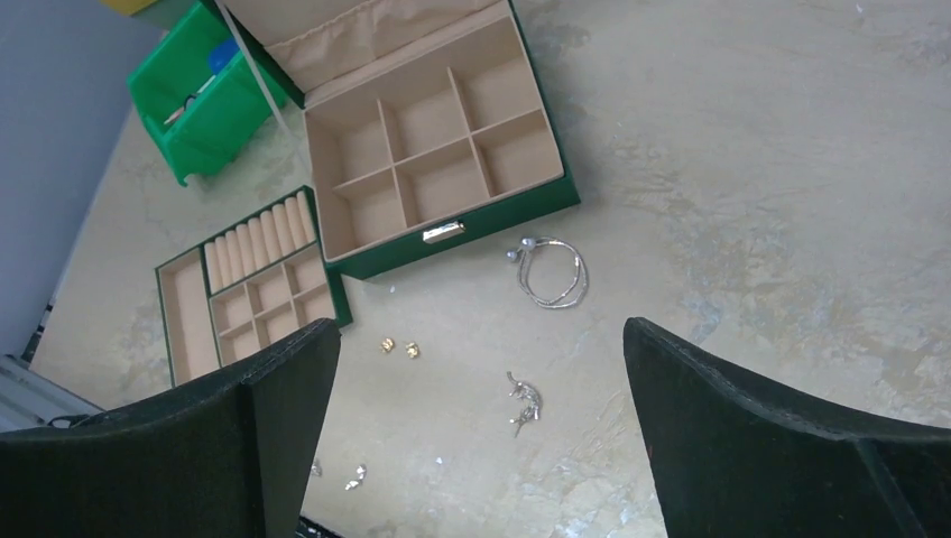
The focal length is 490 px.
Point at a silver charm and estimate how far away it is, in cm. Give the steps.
Location: (529, 246)
Opposite edges: (535, 237), (566, 307)
Apparent size = sqrt((566 - 535)^2 + (307 - 237)^2) = 77 px
True size: about 6.9 cm
Depth = focal length * true size / apparent size = 490 * 6.9 / 77 = 43.9 cm
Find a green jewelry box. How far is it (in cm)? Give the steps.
Location: (407, 77)
Opposite edges: (307, 135), (529, 56)
Apparent size = sqrt((529 - 307)^2 + (135 - 56)^2) = 236 px
True size: about 23.1 cm
Depth = focal length * true size / apparent size = 490 * 23.1 / 236 = 48.0 cm
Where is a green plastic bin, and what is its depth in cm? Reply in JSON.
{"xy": [200, 142], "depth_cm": 53.2}
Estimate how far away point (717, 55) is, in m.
0.42
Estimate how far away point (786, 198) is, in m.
0.38
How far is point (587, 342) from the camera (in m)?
0.41
